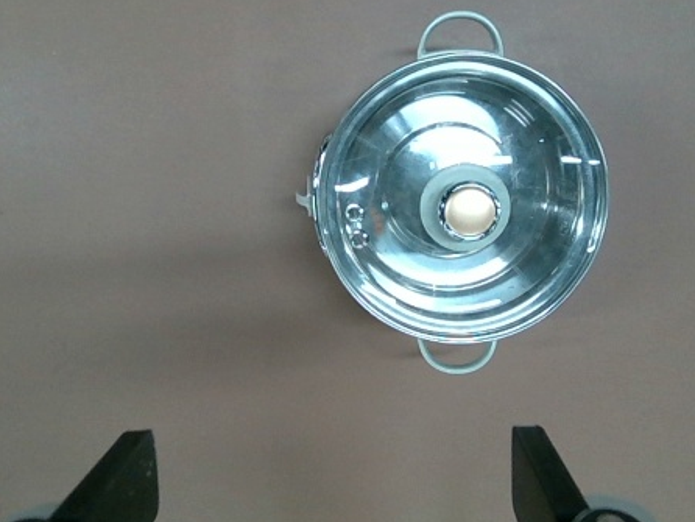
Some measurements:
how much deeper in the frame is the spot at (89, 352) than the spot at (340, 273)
16.7 cm
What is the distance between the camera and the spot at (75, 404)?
69.4 cm
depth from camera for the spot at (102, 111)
62.6 cm
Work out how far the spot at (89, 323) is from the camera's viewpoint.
67.4 cm
